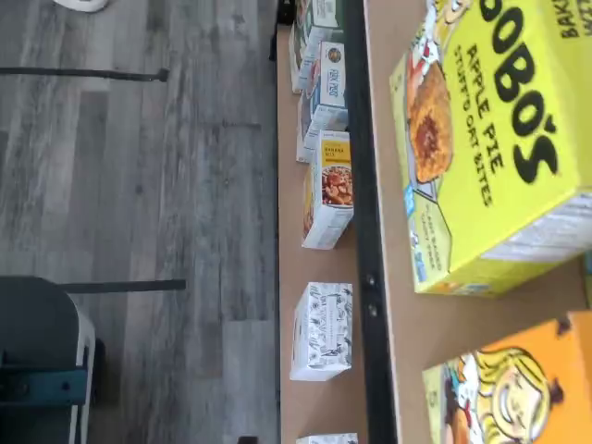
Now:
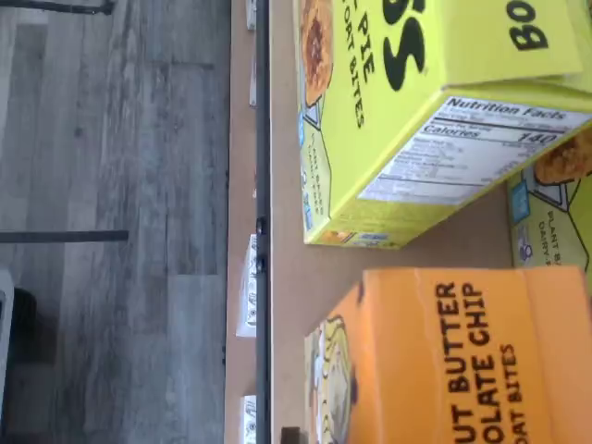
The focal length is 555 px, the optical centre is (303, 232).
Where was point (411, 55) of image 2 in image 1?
[543, 161]
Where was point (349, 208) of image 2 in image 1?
[468, 265]
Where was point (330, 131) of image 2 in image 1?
[450, 205]
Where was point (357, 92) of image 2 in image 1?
[483, 179]
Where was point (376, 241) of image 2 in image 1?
[477, 291]
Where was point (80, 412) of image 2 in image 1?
out of view
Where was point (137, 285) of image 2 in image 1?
[194, 331]
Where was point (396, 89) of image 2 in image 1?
[528, 182]
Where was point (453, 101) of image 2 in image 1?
[582, 195]
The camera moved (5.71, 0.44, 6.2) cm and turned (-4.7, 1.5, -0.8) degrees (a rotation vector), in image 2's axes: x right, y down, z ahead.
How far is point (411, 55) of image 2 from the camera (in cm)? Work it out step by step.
In image 1: (543, 161)
Lens distortion: small
Without the rotation = (543, 161) rotated by (4.7, -1.5, 0.8) degrees = (530, 118)
Disparity in x = 530 - 411 = 119 px
Pixels from centre = 530 - 303 = 227 px
Depth = (focal length * move right - pixels from centre * move ahead) / disparity = (555 * 5.71 - 227 * 6.2) / 119 = (3169.05 - 1407.4) / 119 = 1761.65 / 119 = 14.8 cm
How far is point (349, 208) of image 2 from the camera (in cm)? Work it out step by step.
In image 1: (468, 265)
Lens distortion: small
Without the rotation = (468, 265) rotated by (4.7, -1.5, 0.8) degrees = (452, 222)
Disparity in x = 452 - 349 = 103 px
Pixels from centre = 452 - 303 = 149 px
Depth = (focal length * move right - pixels from centre * move ahead) / disparity = (555 * 5.71 - 149 * 6.2) / 103 = (3169.05 - 923.8) / 103 = 2245.25 / 103 = 21.8 cm
